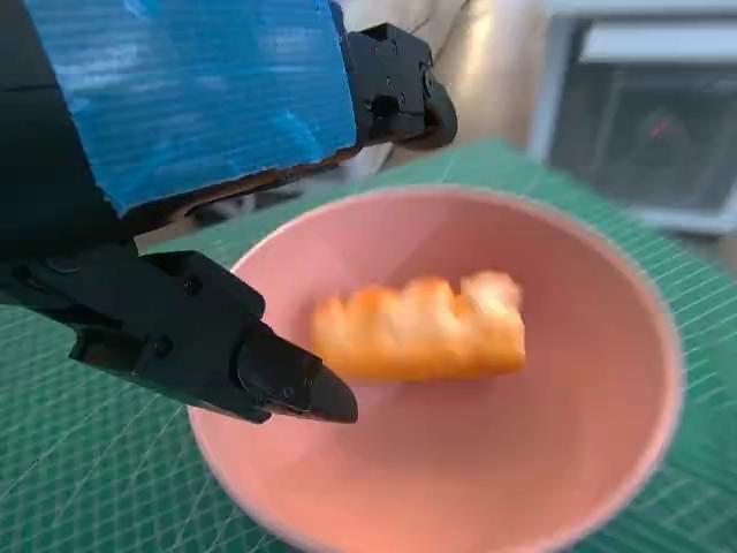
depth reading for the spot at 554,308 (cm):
23.3
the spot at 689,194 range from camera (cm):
103.4
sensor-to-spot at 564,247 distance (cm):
22.6
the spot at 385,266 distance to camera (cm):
26.8
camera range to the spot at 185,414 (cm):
27.8
